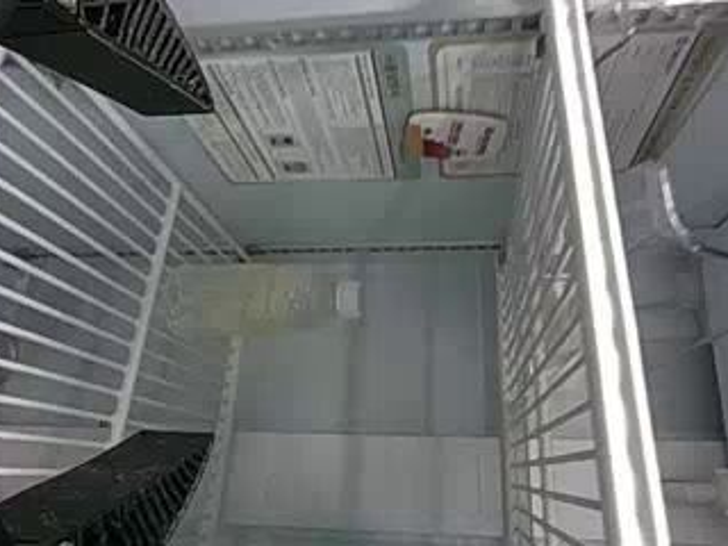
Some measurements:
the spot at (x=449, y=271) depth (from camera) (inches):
21.2
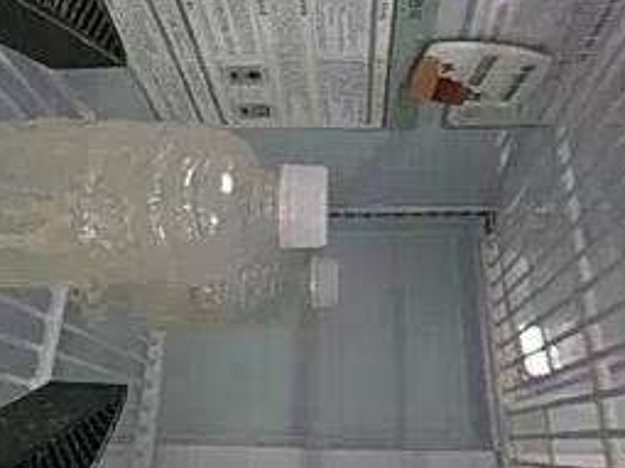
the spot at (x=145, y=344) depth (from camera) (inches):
17.2
